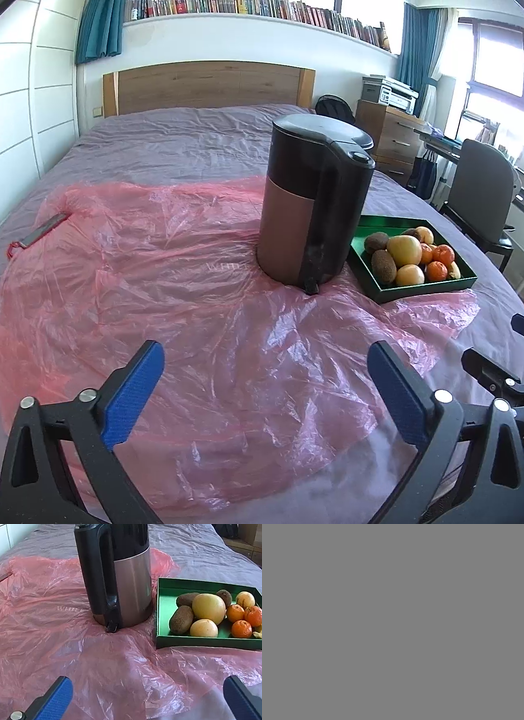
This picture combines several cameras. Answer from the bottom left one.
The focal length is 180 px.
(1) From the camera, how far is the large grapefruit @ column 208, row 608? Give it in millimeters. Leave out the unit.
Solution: 338
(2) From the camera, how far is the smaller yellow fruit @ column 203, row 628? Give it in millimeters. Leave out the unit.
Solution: 315
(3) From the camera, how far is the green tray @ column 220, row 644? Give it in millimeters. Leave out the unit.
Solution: 304
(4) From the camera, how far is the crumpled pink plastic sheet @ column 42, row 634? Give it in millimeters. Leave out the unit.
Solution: 336
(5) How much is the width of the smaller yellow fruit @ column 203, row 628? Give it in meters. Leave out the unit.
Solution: 0.035
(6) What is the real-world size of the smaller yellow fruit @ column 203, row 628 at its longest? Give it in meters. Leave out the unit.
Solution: 0.052
